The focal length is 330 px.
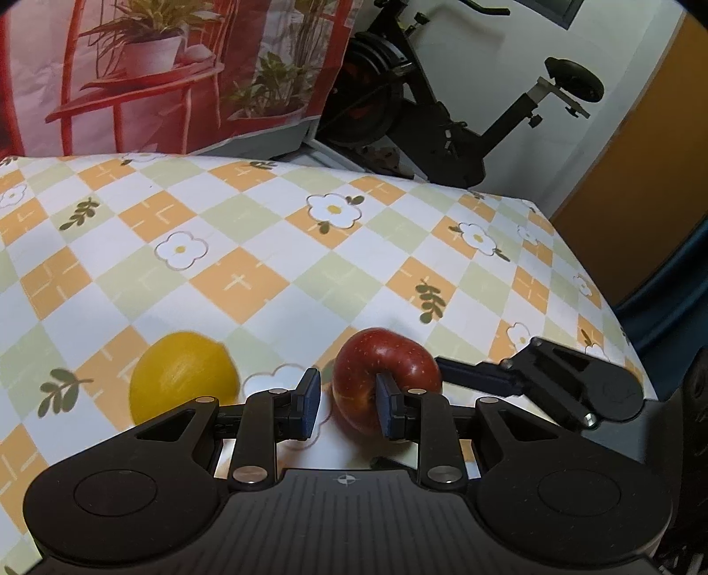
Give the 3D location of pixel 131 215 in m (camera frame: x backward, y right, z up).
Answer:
(-0.242, -0.191, 0.074)

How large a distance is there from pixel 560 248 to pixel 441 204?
23.1 cm

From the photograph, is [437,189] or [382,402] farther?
[437,189]

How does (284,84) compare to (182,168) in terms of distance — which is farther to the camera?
(284,84)

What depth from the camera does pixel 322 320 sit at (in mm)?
241

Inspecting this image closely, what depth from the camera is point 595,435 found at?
4.96 inches

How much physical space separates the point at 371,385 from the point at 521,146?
4.442 feet

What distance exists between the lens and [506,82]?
0.98 m

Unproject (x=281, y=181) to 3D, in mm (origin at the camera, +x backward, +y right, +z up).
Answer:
(-331, -70, 125)

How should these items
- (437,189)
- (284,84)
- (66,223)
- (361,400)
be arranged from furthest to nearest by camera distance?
(284,84), (437,189), (66,223), (361,400)

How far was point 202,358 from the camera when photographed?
14.7 centimetres

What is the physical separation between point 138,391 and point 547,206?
4.765ft

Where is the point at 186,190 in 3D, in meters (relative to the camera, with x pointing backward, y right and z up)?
(-0.281, -0.155, 0.104)

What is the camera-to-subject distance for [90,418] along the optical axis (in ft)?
0.47

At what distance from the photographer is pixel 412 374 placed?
152mm

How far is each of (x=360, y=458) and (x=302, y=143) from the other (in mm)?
1287

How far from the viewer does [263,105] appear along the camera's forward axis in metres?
0.86

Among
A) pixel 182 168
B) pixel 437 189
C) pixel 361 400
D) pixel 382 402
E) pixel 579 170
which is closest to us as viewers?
pixel 382 402

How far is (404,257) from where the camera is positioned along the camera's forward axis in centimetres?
31.2

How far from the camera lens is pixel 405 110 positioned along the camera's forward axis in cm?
106.0

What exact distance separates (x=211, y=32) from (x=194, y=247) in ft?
2.19

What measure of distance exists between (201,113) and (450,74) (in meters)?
0.99

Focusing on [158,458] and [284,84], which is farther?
[284,84]
